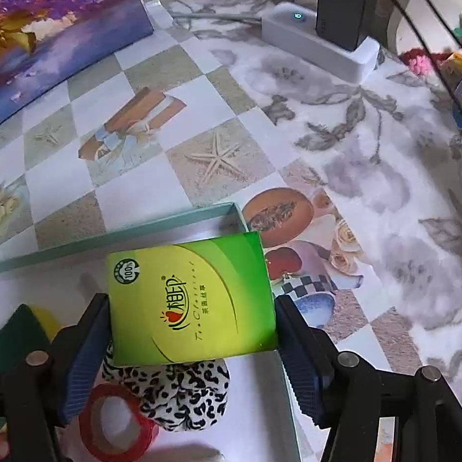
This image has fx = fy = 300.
width of the lime-green tissue packet @ x=190, y=301 (mm): 59
which nearer the lime-green tissue packet @ x=190, y=301 vs the leopard-print fabric scrunchie: lime-green tissue packet
the leopard-print fabric scrunchie @ x=184, y=397 distance from the lime-green tissue packet @ x=190, y=301 (mm): 76
